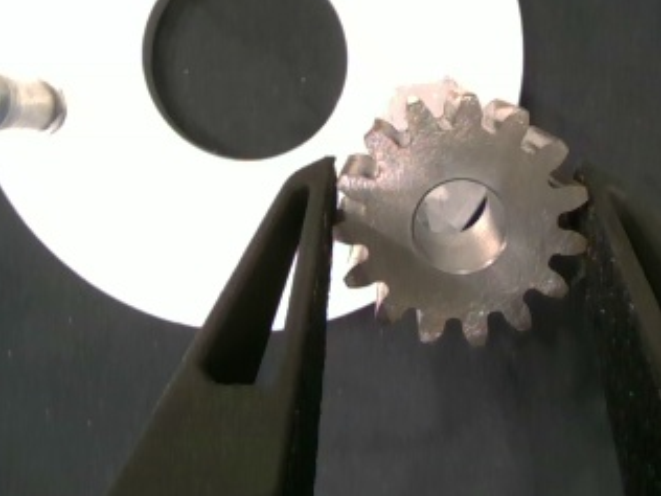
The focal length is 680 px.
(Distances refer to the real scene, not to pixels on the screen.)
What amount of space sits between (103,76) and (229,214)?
4.5 cm

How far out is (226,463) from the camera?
0.071m

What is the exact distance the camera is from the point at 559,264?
13.4cm

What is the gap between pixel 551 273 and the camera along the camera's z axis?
0.363ft

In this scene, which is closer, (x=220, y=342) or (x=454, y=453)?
(x=220, y=342)

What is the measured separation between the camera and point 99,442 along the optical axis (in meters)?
0.192

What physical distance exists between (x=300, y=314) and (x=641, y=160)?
125 mm

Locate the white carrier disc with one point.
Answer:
(61, 17)

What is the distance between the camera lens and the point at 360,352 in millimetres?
185

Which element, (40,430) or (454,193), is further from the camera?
(40,430)

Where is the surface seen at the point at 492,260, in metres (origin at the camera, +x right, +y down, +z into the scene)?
(0.027, 0.002, 0.110)

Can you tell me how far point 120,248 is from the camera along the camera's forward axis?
0.574ft

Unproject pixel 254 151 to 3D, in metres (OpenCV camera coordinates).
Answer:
(-0.019, -0.025, 0.175)

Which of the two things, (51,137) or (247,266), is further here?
(51,137)

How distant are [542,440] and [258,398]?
0.134m

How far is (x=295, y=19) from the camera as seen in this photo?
0.169 metres

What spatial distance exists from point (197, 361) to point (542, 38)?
0.427 ft

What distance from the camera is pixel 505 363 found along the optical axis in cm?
18.3
